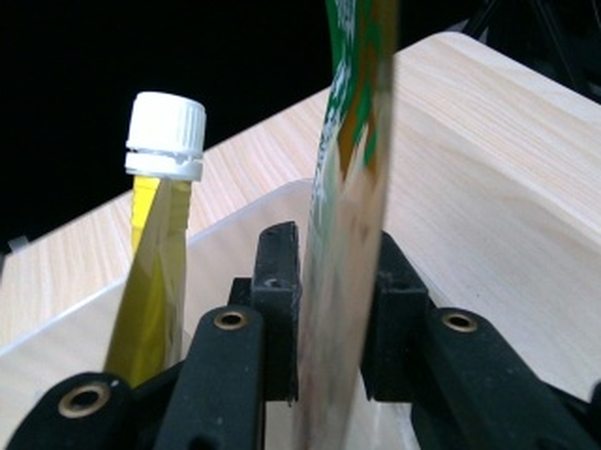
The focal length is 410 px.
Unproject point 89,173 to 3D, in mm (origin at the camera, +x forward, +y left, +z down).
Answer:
(821, 437, -107)

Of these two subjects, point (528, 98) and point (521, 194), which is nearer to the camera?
point (521, 194)

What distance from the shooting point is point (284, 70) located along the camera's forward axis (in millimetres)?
900

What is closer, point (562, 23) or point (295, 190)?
point (295, 190)

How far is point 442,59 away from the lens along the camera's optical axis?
0.408 meters

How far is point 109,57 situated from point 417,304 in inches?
31.37

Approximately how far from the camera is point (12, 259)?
373 millimetres

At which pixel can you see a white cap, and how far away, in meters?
(166,135), 0.101 meters

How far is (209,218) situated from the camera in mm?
346

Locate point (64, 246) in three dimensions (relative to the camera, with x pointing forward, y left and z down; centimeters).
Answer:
(36.7, 21.8, 2.0)

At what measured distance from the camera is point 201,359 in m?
0.060

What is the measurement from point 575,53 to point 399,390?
1356 mm

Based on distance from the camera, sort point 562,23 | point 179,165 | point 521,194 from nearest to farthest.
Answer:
1. point 179,165
2. point 521,194
3. point 562,23

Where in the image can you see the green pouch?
(354, 141)

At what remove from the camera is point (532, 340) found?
9.25 inches

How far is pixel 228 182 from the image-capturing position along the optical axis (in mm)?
368

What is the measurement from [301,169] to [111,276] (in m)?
0.184

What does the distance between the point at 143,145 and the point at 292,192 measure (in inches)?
4.85

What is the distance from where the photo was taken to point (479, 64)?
0.390 meters
